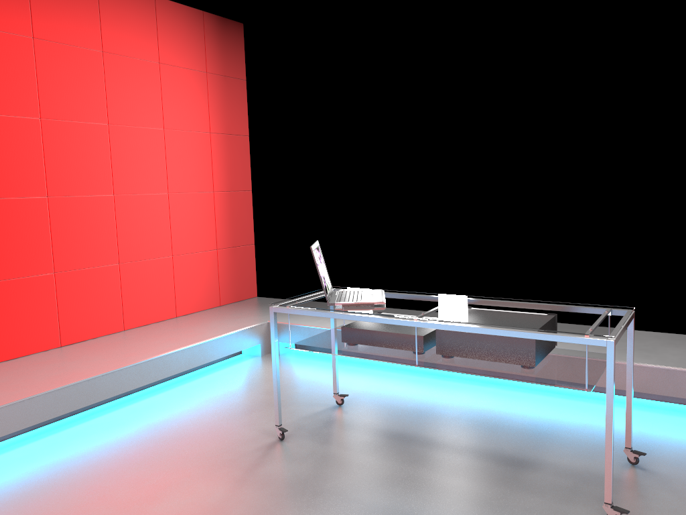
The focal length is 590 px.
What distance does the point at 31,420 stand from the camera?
300 cm

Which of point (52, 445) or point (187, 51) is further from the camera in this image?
point (187, 51)

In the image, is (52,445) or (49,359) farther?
(49,359)

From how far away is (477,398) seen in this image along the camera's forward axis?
345 cm

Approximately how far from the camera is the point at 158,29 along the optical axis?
4567 mm

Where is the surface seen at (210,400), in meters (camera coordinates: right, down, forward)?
(-0.80, 0.86, 3.57)

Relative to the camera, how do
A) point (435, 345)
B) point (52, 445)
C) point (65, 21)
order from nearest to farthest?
point (435, 345), point (52, 445), point (65, 21)

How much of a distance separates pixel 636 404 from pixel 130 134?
3786mm

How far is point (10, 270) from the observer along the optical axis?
3677mm

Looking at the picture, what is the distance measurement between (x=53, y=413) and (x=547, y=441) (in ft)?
8.21

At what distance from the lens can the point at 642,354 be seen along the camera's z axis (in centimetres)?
335

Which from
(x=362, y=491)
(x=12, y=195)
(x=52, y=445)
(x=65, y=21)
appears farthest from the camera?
(x=65, y=21)

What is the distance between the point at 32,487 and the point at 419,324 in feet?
5.92

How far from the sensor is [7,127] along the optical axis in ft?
11.9

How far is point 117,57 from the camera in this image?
14.0 feet

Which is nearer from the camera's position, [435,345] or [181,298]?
[435,345]

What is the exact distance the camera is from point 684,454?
266cm

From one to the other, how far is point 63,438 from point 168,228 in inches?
79.0

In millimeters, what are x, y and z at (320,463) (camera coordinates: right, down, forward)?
(-102, 934, 2695)

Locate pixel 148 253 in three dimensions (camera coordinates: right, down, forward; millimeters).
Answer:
(-1492, -28, 4555)

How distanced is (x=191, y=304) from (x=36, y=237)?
1.43 meters

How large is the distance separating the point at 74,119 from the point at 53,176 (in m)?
0.43

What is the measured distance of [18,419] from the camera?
294cm
